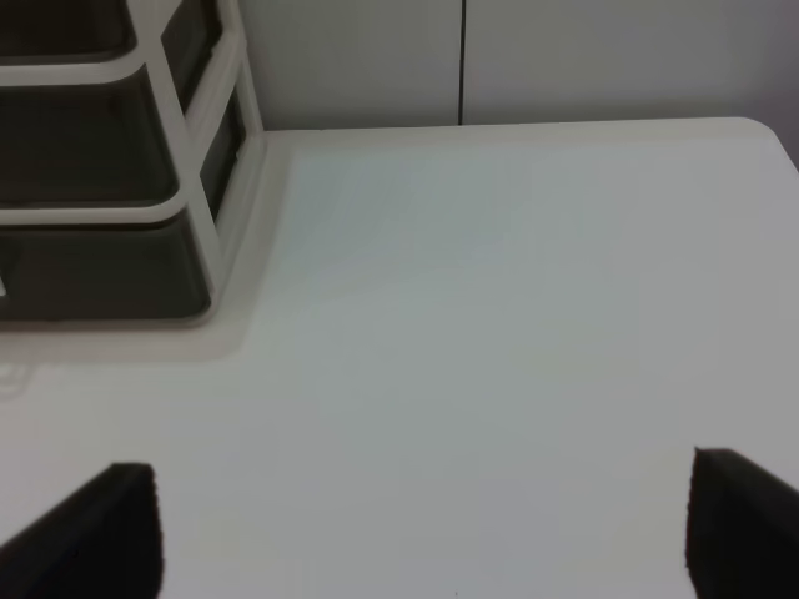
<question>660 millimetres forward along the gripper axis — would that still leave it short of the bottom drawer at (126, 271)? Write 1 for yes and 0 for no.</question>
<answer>0</answer>
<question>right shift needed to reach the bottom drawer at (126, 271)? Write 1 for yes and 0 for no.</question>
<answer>0</answer>
